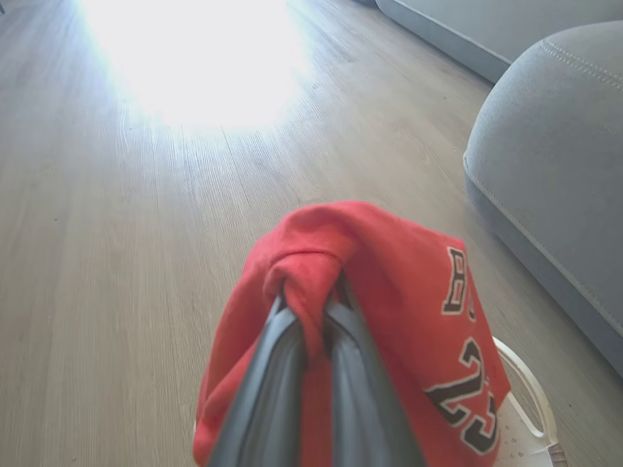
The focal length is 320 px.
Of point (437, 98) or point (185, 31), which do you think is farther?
point (185, 31)

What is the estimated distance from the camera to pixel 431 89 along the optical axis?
96.0 cm

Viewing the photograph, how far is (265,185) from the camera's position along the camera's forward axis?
2.309 feet

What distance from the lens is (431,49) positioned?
1136mm

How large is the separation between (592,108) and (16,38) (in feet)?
6.69

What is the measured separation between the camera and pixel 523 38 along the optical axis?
76.2 cm

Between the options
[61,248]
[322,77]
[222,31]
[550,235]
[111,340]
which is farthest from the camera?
[222,31]

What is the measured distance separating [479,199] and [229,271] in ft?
1.50

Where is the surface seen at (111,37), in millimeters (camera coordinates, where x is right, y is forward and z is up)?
(-823, 1288, 804)

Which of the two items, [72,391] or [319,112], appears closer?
[72,391]

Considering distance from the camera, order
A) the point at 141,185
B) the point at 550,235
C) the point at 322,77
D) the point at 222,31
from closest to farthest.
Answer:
1. the point at 550,235
2. the point at 141,185
3. the point at 322,77
4. the point at 222,31

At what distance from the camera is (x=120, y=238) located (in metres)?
0.63

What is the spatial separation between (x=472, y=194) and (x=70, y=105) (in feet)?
3.72

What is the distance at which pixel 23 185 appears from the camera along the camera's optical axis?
0.73 m

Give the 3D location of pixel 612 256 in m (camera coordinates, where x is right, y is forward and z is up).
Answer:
(0.349, 0.345, -0.027)

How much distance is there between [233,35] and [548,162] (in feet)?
4.14

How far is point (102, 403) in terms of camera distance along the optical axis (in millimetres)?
445

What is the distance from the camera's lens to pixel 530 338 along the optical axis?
0.48 m

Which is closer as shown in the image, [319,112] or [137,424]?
[137,424]

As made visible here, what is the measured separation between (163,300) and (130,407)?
159 mm

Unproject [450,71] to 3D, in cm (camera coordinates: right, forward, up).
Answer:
(47.0, 103.6, 54.9)

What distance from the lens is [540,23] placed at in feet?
2.34

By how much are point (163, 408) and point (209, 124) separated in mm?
681
